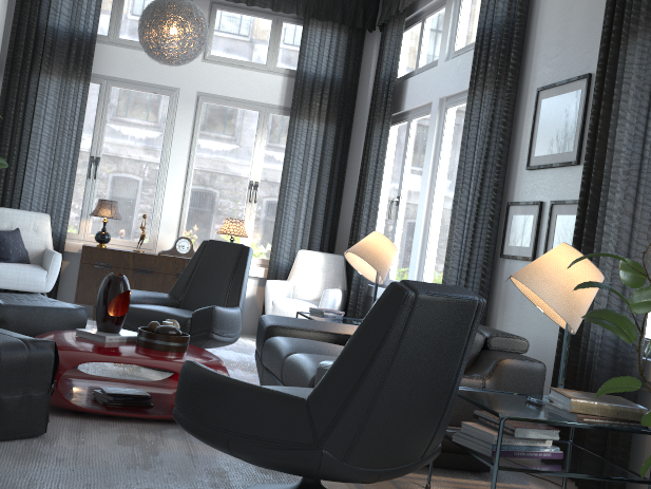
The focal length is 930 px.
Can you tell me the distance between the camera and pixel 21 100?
25.6 feet

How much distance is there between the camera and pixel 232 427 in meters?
2.87

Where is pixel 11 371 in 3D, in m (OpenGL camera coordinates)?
(-1.15, -0.46, -3.42)

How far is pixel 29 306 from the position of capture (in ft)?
15.9

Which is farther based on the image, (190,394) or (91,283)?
(91,283)

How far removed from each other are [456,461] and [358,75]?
201 inches

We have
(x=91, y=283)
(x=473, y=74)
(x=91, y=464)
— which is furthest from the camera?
(x=91, y=283)

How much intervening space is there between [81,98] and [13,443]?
5.00 meters

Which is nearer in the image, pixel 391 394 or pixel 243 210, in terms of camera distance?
pixel 391 394

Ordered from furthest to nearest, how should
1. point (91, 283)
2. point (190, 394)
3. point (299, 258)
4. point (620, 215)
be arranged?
1. point (299, 258)
2. point (91, 283)
3. point (620, 215)
4. point (190, 394)

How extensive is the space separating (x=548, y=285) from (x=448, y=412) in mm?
734

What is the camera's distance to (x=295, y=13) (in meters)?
8.29

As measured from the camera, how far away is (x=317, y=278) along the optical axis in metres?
8.24

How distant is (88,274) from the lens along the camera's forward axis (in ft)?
25.1

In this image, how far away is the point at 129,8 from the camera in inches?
321

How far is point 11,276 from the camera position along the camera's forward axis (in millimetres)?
7198

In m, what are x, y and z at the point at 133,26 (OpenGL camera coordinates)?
(-1.69, 1.92, -8.17)

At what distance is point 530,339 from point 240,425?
8.26 ft

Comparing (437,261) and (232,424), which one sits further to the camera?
(437,261)

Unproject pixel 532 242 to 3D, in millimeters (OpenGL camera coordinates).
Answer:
(1117, 12, -5078)

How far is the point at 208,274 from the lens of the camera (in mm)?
6133

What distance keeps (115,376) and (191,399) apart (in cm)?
229

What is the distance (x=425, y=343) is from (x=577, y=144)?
234 cm
